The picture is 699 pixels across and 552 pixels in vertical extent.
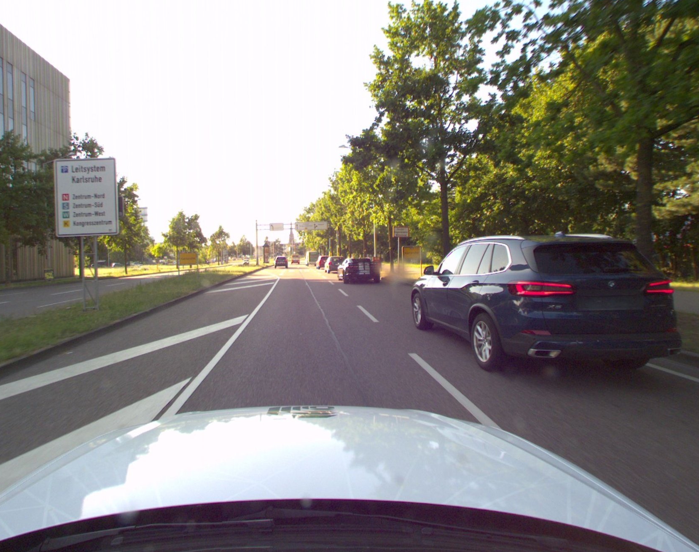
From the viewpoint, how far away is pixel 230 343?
7.03 metres

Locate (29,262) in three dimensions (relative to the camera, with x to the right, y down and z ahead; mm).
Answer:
(-31615, -1219, 36495)

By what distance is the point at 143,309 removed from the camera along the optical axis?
10.2 meters

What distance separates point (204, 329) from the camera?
8.35 m

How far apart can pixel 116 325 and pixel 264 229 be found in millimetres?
53924

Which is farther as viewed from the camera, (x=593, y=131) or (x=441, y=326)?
(x=593, y=131)

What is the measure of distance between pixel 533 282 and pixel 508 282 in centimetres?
34

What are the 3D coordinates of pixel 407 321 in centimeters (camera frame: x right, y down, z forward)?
(125, 100, 954)

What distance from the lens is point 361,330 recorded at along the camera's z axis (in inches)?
332

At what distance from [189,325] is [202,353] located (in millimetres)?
2687

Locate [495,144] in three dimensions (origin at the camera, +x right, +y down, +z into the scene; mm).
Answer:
(3651, -3340, 10875)

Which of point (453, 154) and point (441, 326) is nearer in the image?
point (441, 326)

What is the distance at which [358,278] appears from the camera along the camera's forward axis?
2050 cm

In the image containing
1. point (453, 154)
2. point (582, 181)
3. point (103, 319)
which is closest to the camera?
point (103, 319)

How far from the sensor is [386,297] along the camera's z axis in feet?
48.1

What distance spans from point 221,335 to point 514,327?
5.19m

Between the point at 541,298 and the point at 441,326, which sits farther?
the point at 441,326

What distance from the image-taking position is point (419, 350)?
6721 millimetres

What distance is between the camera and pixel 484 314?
18.4ft

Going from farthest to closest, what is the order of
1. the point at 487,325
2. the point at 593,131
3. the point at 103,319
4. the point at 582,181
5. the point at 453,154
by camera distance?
the point at 582,181, the point at 453,154, the point at 593,131, the point at 103,319, the point at 487,325

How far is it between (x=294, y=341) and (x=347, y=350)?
1.11m

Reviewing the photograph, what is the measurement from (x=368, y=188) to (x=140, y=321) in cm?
1962

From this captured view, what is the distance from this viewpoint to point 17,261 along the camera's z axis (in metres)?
34.8
